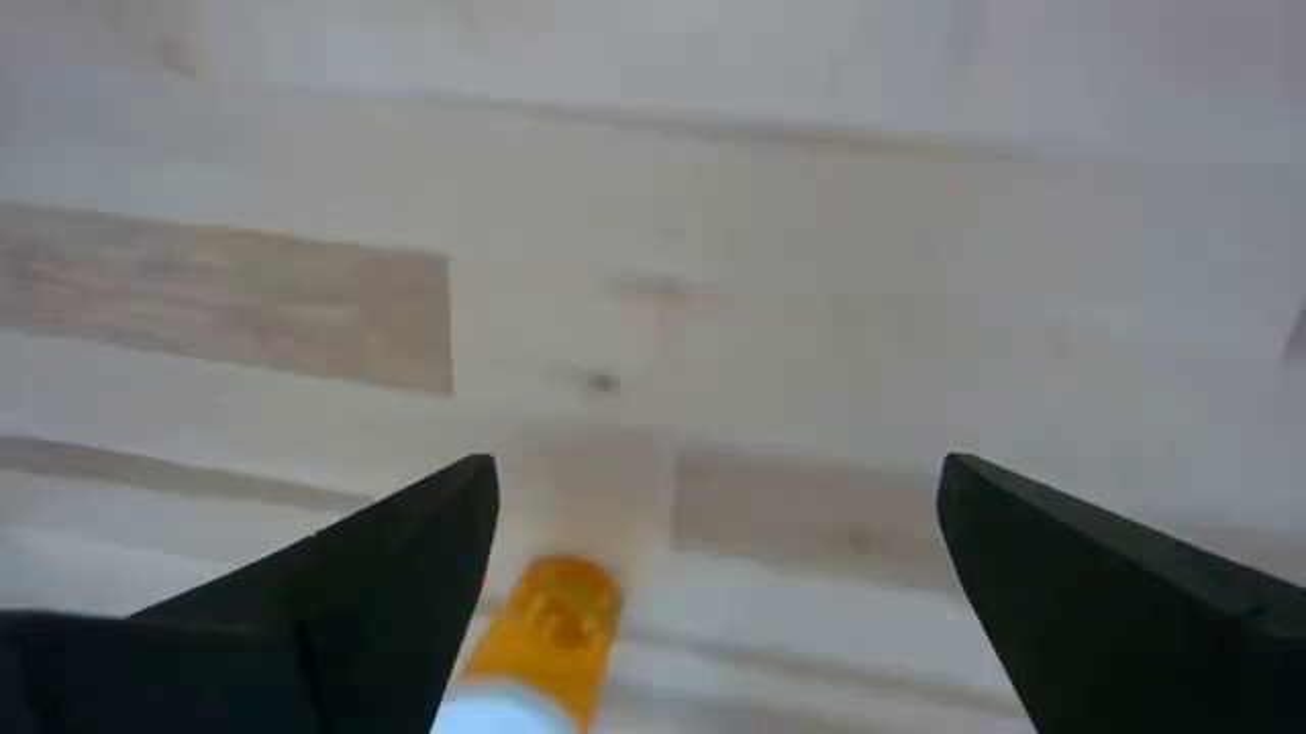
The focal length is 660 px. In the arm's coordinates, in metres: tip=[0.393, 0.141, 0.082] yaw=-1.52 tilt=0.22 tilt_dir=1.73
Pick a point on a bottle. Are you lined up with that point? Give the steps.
Bottle: at (551, 622)
Where the gripper would land: (763, 323)
Error right in the picture: about -0.057 m
Error up in the picture: about -0.089 m
Picture right, in the arm's axes = (cos(yaw), sin(yaw)) = (cos(-1.52), sin(-1.52)) = (0.051, -0.999)
Picture up, in the arm's axes = (-sin(yaw), cos(yaw)) = (0.999, 0.051)
Move = error right * picture right + error up * picture up = -0.057 * (0.051, -0.999) + (-0.089) * (0.999, 0.051) = (-0.092, 0.052) m
Target = tip + move = (0.393, 0.141) + (-0.092, 0.052) = (0.301, 0.193) m
Length of the move = sqrt((-0.092)^2 + 0.052^2) = 0.106 m
Lined up (within 0.02 m)? 0.106 >= 0.02, so no
